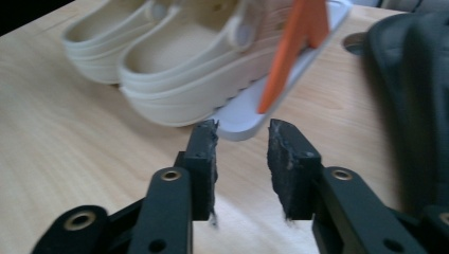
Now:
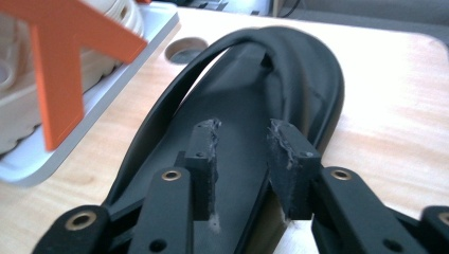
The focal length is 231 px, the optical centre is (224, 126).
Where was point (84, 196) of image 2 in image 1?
hidden
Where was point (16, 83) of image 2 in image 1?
[250, 47]
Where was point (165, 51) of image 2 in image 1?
[342, 42]
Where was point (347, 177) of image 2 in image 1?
on the gripper
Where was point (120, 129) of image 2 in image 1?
[313, 107]
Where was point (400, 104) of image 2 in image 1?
out of view
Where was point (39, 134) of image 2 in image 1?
[243, 97]
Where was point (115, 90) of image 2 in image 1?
[302, 71]
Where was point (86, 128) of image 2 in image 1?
[280, 100]
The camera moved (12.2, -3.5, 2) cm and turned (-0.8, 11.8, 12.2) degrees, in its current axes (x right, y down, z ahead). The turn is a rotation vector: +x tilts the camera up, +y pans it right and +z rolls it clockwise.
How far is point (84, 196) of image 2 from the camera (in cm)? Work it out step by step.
In image 1: hidden, so can't triangulate
Depth by eye ≈ 16.7 cm
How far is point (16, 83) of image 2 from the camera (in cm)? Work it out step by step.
In image 1: (250, 47)
Lens distortion: small
Without the rotation = (250, 47) rotated by (0.8, -11.8, -12.2) degrees = (185, 44)
Disparity in x = 185 - 16 = 169 px
Pixels from centre = 185 - 224 = -39 px
Depth = (focal length * move right - pixels from centre * move ahead) / disparity = (231 * 12.2 - (-39) * 2) / 169 = (2818.2 - (-78)) / 169 = 2896.2 / 169 = 17.1 cm
